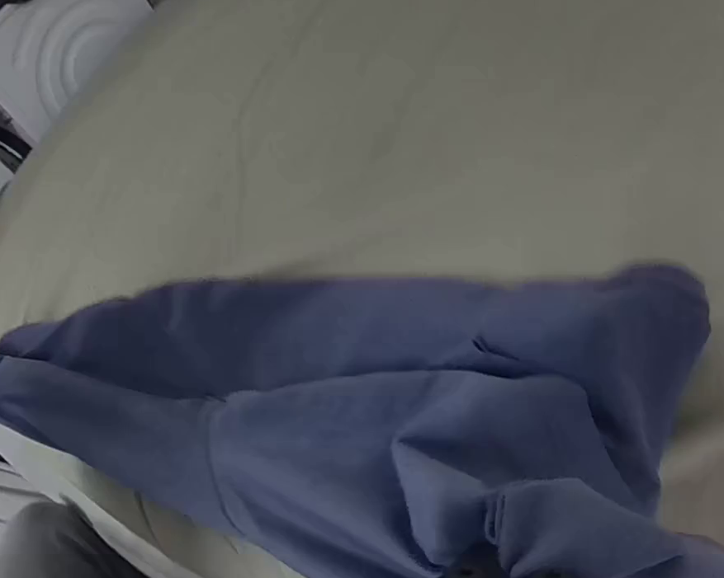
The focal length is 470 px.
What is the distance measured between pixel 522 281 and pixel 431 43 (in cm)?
30.3

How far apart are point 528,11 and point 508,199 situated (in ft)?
0.875

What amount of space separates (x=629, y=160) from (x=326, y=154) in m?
0.241

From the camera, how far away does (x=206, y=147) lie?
1.636 feet

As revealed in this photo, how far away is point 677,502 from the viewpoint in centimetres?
16.6

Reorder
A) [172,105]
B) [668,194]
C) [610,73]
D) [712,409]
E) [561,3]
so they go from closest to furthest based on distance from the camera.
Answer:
[712,409] < [668,194] < [610,73] < [561,3] < [172,105]

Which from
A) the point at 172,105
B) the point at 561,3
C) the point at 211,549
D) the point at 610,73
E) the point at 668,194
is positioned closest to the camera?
the point at 668,194

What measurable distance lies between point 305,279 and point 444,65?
240 millimetres

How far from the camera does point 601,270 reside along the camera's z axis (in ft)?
0.795

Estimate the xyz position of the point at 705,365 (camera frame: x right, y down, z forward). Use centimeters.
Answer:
(17.2, 3.7, 19.0)

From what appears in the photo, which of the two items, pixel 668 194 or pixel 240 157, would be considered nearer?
pixel 668 194

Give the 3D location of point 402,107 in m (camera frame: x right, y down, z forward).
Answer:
(0.027, -0.156, 0.391)

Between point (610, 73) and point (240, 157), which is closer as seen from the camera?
point (610, 73)

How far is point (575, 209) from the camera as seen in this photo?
0.270 meters

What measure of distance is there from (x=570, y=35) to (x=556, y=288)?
27.7cm

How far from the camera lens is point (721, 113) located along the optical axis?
0.854 ft

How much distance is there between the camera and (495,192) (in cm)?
30.1

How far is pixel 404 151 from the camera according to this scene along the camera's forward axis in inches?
14.08

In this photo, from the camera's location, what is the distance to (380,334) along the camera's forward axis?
0.255 metres

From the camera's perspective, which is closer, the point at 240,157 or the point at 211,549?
the point at 211,549

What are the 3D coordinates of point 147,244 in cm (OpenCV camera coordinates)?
(-21.8, -4.7, 45.3)

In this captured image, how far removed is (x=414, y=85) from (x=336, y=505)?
1.167ft

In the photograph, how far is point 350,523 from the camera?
0.552ft
